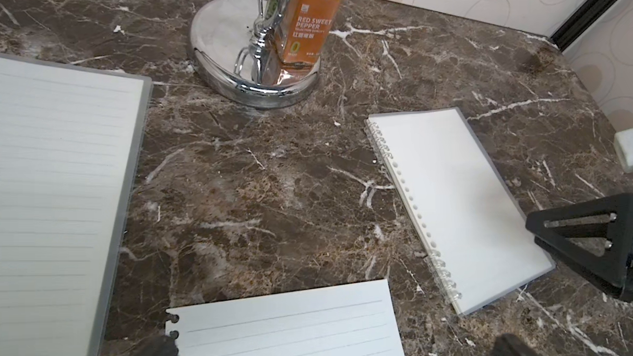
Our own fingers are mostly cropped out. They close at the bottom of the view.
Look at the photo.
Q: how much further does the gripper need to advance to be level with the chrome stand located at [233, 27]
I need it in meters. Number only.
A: 0.330
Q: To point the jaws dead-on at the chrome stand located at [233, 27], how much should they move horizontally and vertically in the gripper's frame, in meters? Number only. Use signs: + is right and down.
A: (-0.105, -0.034)
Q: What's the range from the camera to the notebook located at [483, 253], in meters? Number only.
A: 0.354
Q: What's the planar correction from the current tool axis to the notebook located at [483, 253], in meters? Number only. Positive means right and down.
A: (+0.153, +0.154)
